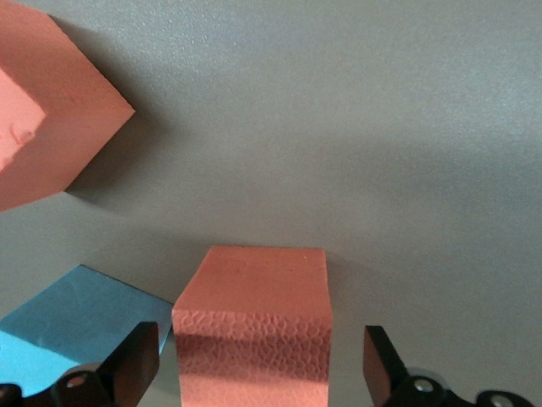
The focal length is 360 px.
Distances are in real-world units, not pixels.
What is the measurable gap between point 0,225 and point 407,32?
0.233m

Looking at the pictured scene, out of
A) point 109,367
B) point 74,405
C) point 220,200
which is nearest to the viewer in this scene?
point 74,405

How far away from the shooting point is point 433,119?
6.41 inches

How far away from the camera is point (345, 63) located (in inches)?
6.34

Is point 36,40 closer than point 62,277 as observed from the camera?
Yes

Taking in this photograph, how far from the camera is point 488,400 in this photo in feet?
0.311

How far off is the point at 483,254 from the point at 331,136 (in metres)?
0.098

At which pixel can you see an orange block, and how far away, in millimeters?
(256, 344), 135 millimeters

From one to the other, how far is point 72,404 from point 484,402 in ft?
0.361

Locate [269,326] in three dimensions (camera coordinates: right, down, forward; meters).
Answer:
(0.000, 0.045, 0.132)

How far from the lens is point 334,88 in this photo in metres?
0.164

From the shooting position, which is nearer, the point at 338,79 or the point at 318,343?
the point at 318,343

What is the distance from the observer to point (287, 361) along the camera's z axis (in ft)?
0.443

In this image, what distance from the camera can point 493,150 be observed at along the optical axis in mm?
163

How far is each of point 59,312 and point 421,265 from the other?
179mm

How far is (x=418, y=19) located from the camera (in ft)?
0.501

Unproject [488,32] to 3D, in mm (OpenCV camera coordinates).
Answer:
(93, -73, 151)

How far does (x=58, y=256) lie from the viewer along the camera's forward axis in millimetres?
207
